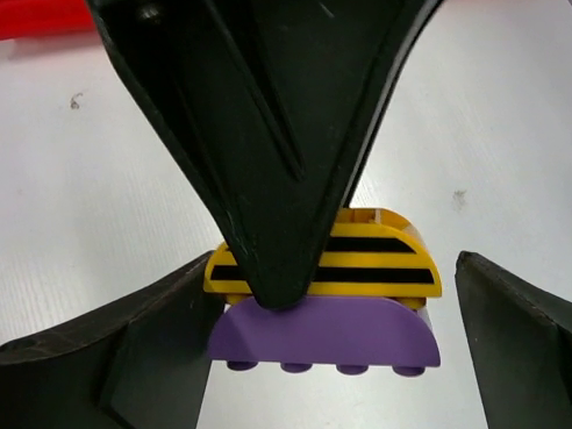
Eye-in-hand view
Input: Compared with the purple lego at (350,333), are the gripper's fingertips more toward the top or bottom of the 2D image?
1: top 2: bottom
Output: 1: top
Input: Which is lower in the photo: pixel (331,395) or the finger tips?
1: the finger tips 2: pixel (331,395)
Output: 2: pixel (331,395)
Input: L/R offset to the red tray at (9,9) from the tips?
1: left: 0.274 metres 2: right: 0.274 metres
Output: 1: left: 0.274 metres
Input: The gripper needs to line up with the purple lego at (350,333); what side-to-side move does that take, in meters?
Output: Right: 0.003 metres
